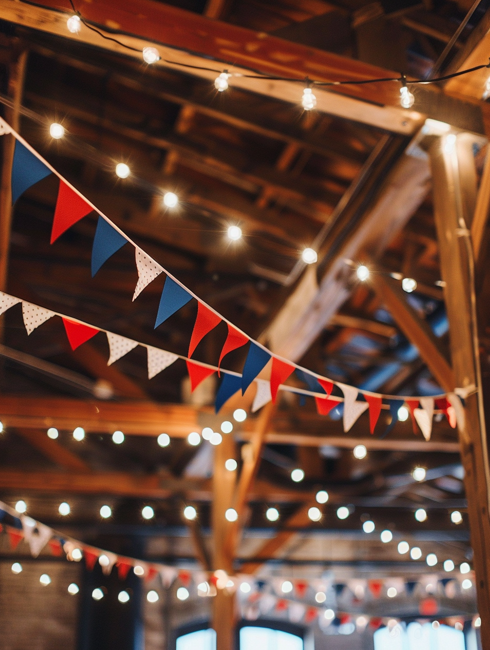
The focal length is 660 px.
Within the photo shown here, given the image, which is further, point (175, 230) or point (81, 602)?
point (81, 602)

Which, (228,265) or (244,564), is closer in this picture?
(228,265)

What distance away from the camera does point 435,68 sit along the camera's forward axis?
3.06m

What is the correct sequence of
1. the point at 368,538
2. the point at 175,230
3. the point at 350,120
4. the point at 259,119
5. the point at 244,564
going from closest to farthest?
the point at 350,120 < the point at 259,119 < the point at 175,230 < the point at 244,564 < the point at 368,538

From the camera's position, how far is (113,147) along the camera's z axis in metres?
4.97

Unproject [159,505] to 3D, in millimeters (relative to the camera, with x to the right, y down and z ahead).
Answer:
(-1001, 2105, 7730)

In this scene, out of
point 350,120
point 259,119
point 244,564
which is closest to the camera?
point 350,120

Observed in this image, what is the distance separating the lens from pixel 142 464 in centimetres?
834

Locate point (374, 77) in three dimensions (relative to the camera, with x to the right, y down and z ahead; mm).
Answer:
(573, -1093, 2926)

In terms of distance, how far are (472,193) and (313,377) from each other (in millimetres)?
1147

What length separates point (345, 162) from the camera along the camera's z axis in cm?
434

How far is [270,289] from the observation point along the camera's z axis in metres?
5.91

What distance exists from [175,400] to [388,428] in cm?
469

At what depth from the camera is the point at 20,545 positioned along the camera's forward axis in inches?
308

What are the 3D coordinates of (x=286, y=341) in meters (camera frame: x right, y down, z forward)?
(0.28, 0.11, 4.45)

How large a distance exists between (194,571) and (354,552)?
353 centimetres

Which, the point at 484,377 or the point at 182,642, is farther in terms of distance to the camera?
the point at 182,642

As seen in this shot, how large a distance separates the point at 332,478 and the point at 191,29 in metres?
5.38

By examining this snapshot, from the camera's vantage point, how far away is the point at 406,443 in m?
5.54

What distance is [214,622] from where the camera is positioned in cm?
532

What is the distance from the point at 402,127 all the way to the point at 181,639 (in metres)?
7.15

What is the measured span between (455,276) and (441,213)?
1.04 feet

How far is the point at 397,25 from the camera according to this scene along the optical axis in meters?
3.38
